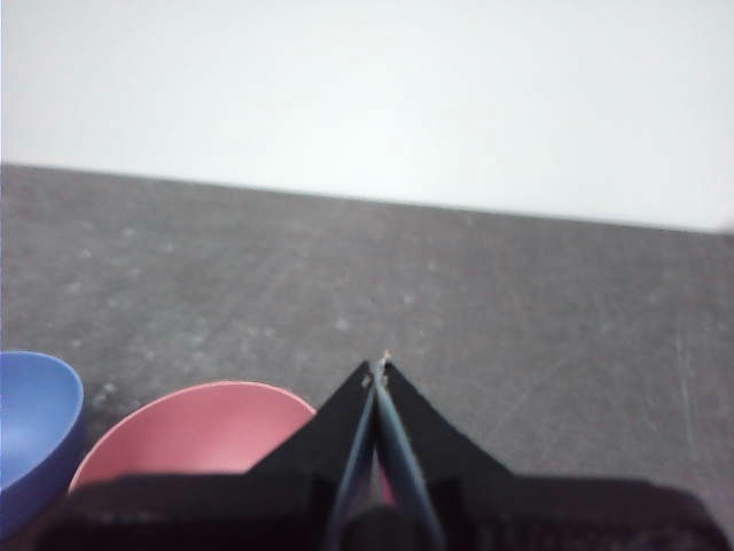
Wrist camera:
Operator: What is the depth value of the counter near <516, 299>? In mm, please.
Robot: Maybe 593 mm.
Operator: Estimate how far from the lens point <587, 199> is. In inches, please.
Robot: Approximately 30.8 in.
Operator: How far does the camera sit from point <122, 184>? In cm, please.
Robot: That's 86.6 cm.
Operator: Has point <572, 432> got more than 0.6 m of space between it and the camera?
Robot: No.
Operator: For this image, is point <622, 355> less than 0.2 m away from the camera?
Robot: No.
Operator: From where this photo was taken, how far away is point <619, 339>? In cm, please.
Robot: About 53.1 cm.
